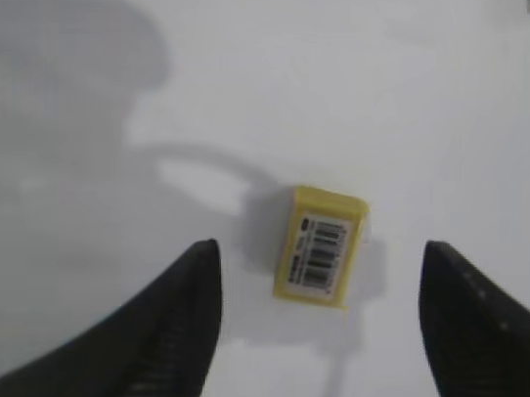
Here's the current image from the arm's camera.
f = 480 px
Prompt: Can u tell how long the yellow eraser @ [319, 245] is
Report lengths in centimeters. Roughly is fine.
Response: 3 centimeters.

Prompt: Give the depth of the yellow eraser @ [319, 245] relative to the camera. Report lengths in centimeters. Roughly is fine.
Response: 14 centimeters.

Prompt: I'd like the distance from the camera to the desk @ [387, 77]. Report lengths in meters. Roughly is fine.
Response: 0.14 meters.

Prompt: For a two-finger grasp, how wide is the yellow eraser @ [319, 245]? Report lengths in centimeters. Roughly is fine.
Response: 2 centimeters.

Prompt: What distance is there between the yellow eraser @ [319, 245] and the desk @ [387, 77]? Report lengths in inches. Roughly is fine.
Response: 2 inches.

